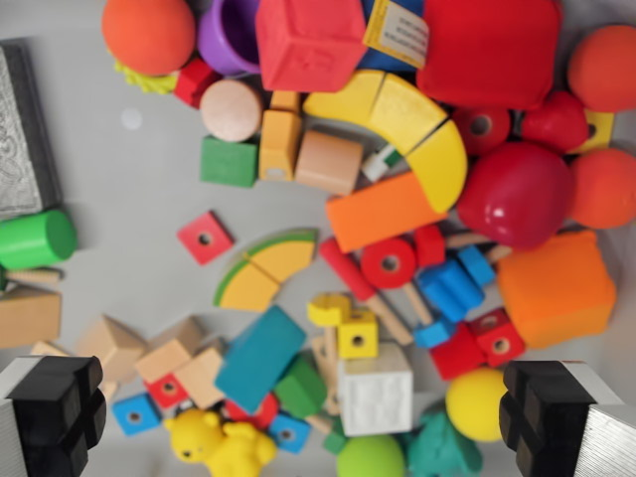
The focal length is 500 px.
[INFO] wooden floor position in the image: No wooden floor in this image
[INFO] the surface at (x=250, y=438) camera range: 17.7 in
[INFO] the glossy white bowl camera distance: Not visible
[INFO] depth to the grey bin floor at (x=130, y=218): 16.7 in
